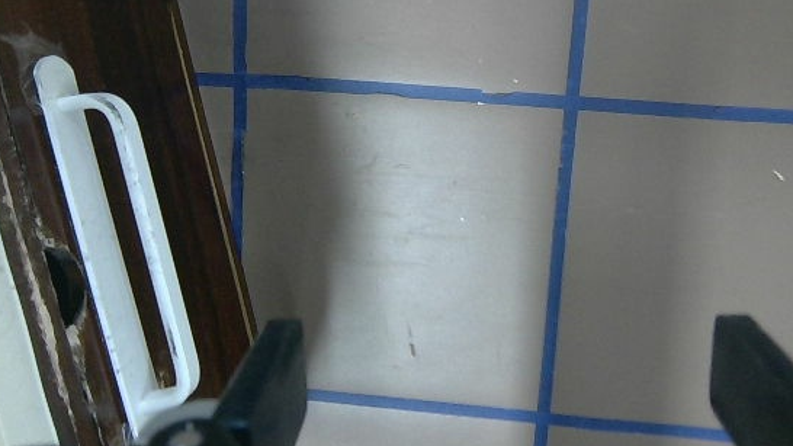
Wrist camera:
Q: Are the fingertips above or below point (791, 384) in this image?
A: above
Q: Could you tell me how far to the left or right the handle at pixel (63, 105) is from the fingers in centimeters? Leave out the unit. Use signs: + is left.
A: 20.7
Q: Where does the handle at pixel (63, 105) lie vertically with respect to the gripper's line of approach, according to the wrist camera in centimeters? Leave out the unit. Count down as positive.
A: -3.3
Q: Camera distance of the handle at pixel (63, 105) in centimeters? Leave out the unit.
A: 33.0
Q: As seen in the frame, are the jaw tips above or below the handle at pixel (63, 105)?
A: below
